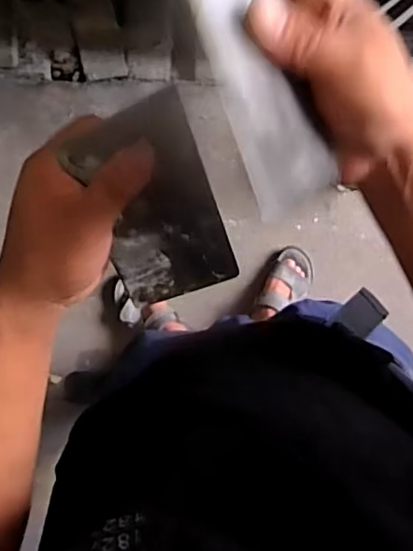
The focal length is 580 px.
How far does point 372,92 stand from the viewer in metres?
0.262

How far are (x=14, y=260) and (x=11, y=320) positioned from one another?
35mm

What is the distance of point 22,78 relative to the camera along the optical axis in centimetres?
134.0

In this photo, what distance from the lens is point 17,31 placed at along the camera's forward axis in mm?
1337

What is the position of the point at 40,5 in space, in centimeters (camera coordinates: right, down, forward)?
(-38.4, -62.6, 132.6)

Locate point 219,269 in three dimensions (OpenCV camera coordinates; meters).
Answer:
(0.008, -0.004, 0.376)

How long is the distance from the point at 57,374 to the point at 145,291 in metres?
1.062

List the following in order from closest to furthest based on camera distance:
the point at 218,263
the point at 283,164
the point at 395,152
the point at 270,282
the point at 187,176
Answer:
the point at 283,164
the point at 395,152
the point at 187,176
the point at 218,263
the point at 270,282

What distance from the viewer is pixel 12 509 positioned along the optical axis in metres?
0.368

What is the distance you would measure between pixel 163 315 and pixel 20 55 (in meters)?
0.692

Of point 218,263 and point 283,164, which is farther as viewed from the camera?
point 218,263

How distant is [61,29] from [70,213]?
119.6 centimetres

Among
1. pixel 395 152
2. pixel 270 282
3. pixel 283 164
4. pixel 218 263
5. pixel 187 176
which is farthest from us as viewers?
pixel 270 282

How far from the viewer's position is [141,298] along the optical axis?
384 mm

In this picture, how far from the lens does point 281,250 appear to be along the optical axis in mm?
1341

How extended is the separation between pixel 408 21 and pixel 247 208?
0.509m

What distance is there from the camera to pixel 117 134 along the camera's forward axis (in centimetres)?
31.6

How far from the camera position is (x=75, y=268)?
1.066 feet

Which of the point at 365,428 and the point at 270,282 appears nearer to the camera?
the point at 365,428

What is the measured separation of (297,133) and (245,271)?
107.4 cm

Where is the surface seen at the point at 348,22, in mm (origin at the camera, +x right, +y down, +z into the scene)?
(68, -121, 270)

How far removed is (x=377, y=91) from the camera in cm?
26.2

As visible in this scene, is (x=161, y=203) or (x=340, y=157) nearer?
(x=340, y=157)
